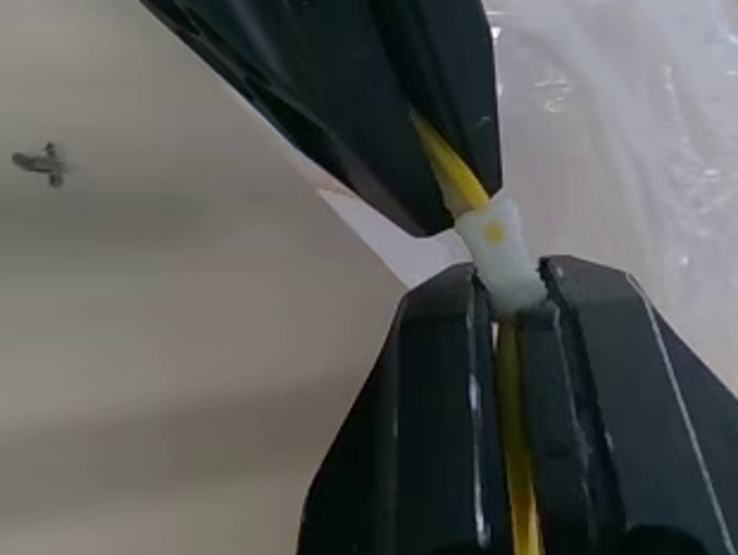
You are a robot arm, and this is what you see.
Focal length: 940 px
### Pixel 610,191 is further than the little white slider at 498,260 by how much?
approx. 11.1 cm

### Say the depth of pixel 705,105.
approx. 22.7 cm

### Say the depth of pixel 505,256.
approx. 9.2 cm

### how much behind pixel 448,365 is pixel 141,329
approx. 7.6 cm

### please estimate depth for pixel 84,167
approx. 15.2 cm

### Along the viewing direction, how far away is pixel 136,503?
approx. 14.4 cm

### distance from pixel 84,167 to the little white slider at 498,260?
approx. 8.5 cm

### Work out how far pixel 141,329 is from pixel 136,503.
approx. 2.6 cm

